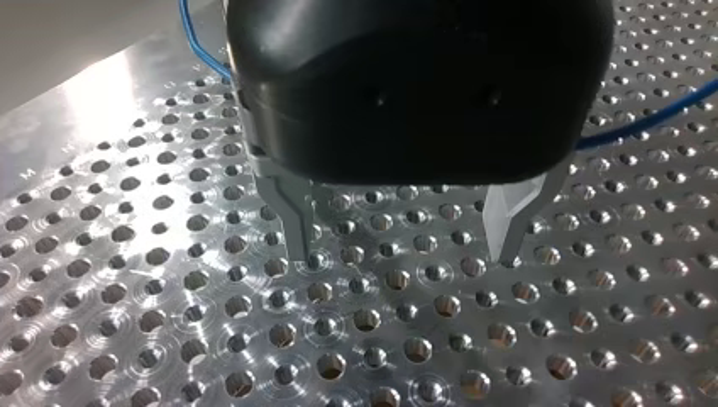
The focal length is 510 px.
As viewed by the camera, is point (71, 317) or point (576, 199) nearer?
point (71, 317)

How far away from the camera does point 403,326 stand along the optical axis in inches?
6.80

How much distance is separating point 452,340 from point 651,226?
0.10m

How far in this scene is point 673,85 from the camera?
0.860 ft

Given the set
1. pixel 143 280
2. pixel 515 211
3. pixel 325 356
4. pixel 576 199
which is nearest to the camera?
pixel 515 211

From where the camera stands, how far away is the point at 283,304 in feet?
0.59

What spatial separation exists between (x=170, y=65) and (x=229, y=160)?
0.09 meters

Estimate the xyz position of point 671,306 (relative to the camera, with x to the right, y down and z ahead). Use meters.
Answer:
(0.105, 0.030, 0.177)

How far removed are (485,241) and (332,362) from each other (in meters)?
0.07

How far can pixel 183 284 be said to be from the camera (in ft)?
0.61

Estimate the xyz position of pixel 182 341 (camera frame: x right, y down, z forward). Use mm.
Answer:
(-60, 40, 170)

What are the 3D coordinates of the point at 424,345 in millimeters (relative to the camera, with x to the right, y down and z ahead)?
(19, 41, 169)

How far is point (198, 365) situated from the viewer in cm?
16.5

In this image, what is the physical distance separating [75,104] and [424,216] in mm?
185

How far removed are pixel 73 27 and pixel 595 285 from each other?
32.5 centimetres

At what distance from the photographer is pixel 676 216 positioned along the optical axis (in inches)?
8.03

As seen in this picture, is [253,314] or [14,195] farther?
[14,195]

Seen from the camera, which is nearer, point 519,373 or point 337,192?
point 519,373

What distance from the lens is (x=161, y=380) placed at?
161 millimetres

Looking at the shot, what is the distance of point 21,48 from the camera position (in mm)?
301

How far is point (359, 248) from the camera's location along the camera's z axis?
19.5 cm

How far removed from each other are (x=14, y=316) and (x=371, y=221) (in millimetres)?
131

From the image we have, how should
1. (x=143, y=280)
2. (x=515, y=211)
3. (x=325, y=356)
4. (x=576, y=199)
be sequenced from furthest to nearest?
(x=576, y=199), (x=143, y=280), (x=325, y=356), (x=515, y=211)
